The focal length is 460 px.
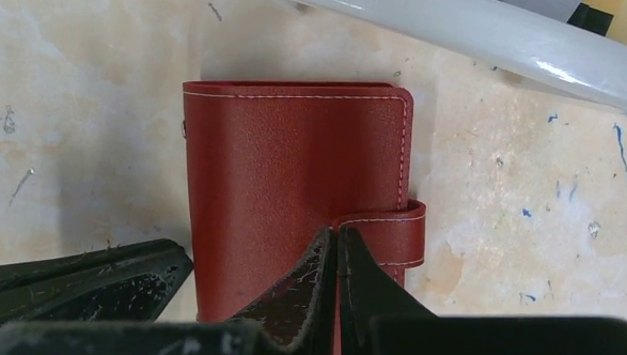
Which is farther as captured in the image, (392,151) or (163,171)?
(163,171)

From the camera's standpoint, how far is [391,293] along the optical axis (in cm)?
9.0

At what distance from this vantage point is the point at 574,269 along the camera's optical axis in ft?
0.55

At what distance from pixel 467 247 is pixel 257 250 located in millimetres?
78

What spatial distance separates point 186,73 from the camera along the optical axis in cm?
17.0

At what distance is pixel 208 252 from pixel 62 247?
64mm

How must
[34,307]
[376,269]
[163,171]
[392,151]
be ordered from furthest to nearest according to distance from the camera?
[163,171] > [392,151] > [34,307] > [376,269]

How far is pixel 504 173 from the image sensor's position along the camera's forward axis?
16.2cm

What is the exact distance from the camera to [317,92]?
0.16m

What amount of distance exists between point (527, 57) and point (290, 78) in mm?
98

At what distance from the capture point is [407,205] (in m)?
0.17

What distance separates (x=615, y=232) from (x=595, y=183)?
21 mm

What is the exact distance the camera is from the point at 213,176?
0.553ft

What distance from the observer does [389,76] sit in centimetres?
16.0

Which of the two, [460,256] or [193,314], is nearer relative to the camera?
[460,256]

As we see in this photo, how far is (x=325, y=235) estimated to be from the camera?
0.14 m

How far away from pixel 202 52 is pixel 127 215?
70 millimetres

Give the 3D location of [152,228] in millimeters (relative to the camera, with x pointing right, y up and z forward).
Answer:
(-63, -20, 187)

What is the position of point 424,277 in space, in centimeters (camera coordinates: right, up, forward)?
(4.3, -3.9, 17.6)

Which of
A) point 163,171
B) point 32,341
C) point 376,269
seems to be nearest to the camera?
point 32,341

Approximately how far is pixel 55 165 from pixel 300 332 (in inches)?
6.05

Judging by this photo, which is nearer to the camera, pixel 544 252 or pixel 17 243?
pixel 544 252

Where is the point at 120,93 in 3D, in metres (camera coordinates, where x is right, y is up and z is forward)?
(-0.071, 0.031, 0.175)
